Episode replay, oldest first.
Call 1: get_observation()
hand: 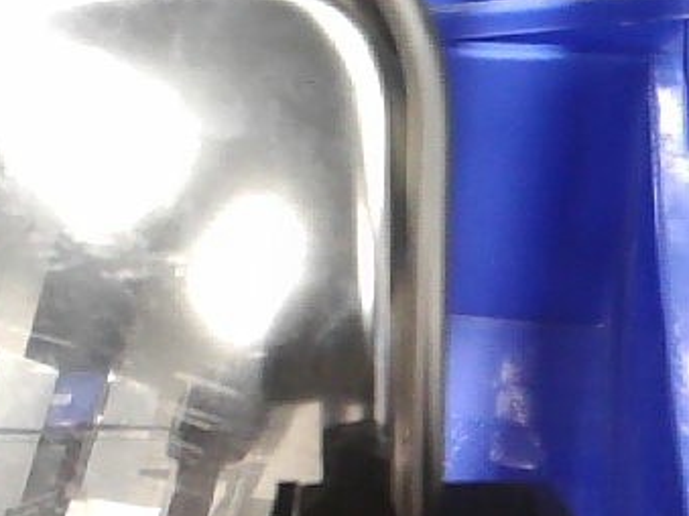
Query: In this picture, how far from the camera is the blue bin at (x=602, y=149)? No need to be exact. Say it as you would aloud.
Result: Five hundred thirty-one millimetres
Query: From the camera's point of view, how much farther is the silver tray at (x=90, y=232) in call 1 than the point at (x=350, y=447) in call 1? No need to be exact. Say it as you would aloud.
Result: Thirty-seven millimetres
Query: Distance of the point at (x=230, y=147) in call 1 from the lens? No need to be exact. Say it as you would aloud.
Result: One hundred fifty-four millimetres
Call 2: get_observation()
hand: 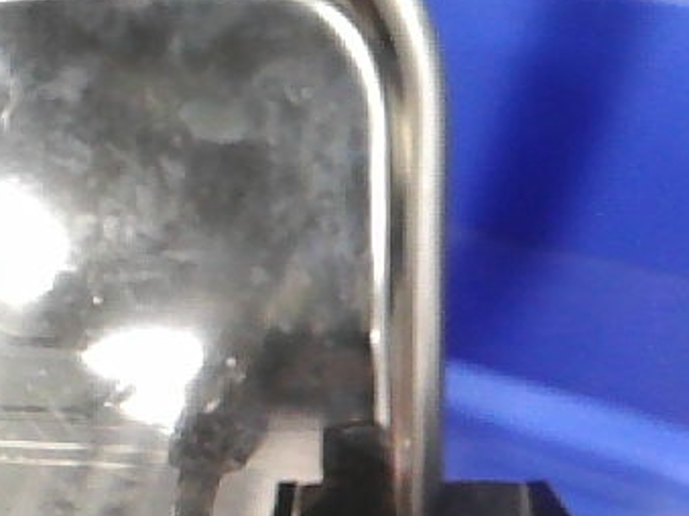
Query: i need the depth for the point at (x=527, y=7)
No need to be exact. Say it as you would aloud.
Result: Five hundred seventy millimetres
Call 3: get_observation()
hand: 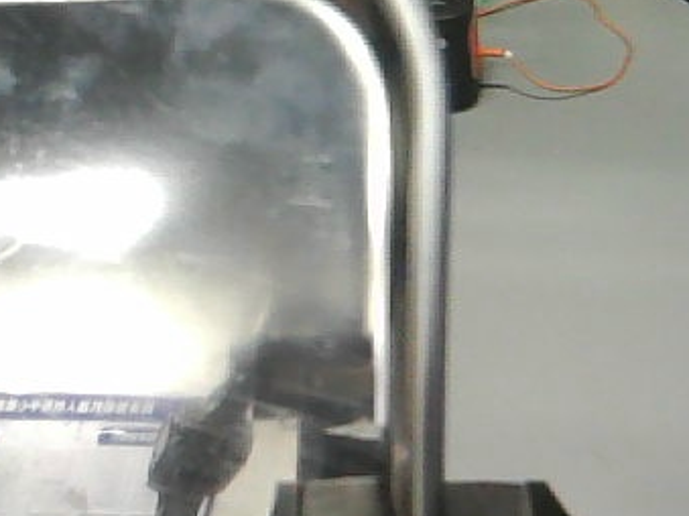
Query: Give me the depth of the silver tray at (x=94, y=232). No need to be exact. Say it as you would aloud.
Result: One hundred seventy-two millimetres
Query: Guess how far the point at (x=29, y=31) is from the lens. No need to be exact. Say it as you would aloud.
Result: One hundred seventy-three millimetres
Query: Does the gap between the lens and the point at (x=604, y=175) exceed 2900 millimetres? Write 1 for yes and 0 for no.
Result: 0
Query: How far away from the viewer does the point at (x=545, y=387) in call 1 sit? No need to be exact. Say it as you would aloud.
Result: Five hundred seventy-eight millimetres
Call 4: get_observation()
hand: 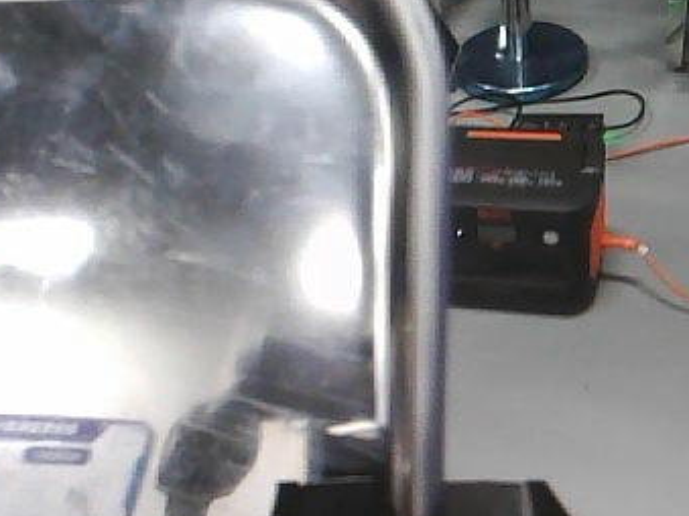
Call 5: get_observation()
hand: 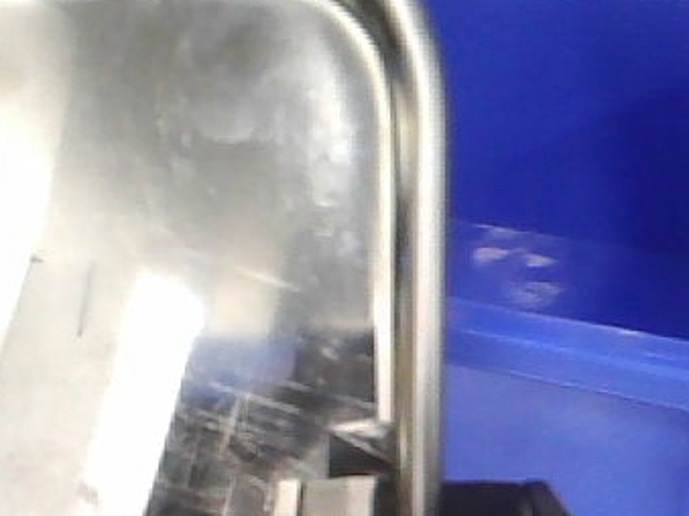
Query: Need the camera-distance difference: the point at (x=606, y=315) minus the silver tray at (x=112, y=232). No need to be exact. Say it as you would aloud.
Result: Four hundred seventy-six millimetres
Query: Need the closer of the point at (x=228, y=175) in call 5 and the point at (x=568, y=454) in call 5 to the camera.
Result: The point at (x=228, y=175) in call 5
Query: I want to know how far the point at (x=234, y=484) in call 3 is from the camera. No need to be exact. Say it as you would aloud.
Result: One hundred sixty-one millimetres
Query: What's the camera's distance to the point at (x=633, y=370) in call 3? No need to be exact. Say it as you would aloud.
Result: One thousand five hundred forty-four millimetres
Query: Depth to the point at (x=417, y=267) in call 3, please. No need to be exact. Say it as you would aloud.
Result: One hundred twenty-three millimetres
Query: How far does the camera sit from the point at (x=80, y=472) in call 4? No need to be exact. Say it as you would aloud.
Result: One hundred sixty-six millimetres
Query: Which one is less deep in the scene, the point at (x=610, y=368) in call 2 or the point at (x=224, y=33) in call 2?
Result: The point at (x=224, y=33) in call 2
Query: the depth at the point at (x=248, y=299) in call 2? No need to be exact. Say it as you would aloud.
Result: One hundred forty-eight millimetres
